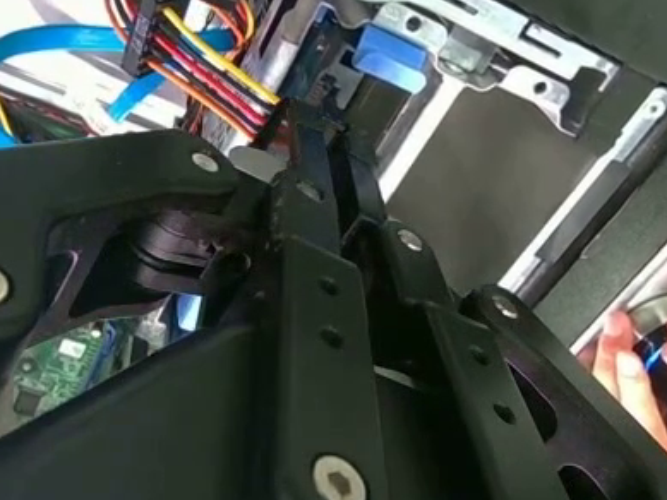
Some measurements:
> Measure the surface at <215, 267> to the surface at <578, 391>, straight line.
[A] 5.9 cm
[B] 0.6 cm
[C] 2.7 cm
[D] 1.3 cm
A
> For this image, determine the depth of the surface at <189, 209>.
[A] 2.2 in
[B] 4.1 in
B
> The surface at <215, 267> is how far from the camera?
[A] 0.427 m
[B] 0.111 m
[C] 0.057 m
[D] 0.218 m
B
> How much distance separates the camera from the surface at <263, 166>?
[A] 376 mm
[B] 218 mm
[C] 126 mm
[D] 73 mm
C
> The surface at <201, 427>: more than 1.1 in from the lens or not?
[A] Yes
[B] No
A
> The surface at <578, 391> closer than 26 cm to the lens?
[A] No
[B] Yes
B
